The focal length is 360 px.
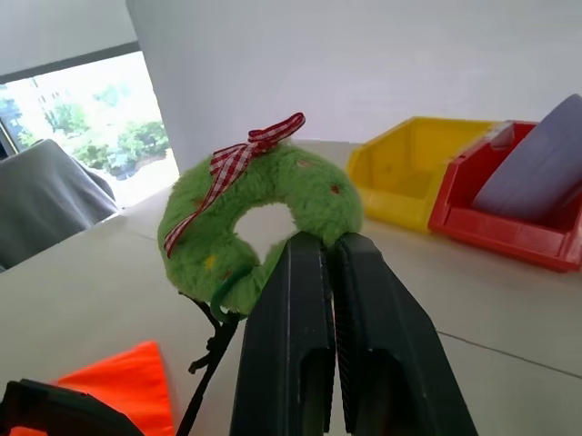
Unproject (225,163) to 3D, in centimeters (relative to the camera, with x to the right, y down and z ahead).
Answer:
(-2.0, -1.7, 11.4)

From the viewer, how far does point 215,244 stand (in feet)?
0.379

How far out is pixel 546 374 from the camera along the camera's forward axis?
0.223m

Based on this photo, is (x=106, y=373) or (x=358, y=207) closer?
(x=358, y=207)

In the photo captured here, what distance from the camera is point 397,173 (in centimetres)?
51.0

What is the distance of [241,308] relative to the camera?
0.107 meters

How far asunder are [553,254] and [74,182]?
0.979m

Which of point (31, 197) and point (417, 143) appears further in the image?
point (31, 197)

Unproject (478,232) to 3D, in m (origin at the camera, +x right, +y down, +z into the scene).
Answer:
(0.173, 0.013, 0.323)

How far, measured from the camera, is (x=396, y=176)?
50.9 centimetres

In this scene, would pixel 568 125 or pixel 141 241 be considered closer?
pixel 568 125

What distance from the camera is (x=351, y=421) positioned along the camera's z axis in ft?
0.224

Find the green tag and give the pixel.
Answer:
(264,219)

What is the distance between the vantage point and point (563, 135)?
31.2 cm

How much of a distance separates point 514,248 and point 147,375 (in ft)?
1.065

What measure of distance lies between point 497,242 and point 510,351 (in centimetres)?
10.5

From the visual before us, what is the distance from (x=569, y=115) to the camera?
0.314 metres

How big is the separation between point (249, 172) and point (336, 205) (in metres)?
0.032
